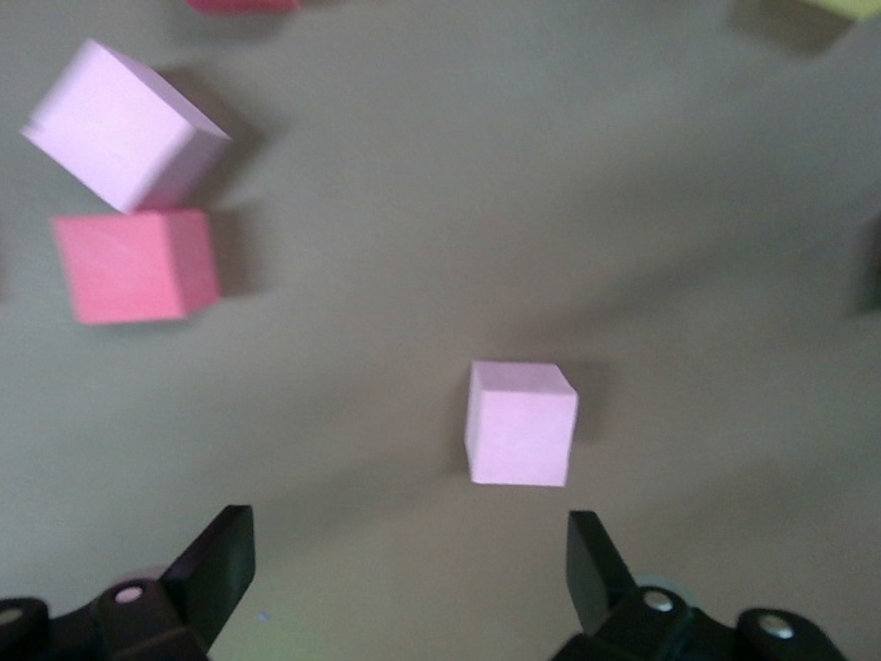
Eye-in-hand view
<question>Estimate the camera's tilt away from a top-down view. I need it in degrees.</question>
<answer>~14 degrees.</answer>
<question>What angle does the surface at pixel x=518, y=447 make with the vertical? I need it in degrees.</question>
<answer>~89 degrees.</answer>
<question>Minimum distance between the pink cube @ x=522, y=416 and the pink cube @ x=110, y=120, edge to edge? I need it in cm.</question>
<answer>~20.6 centimetres.</answer>
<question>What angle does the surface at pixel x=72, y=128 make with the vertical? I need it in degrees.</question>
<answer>~88 degrees.</answer>
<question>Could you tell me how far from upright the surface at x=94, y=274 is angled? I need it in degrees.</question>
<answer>~89 degrees.</answer>
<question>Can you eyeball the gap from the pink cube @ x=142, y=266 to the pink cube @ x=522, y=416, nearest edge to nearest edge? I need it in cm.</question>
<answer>~17.2 centimetres.</answer>
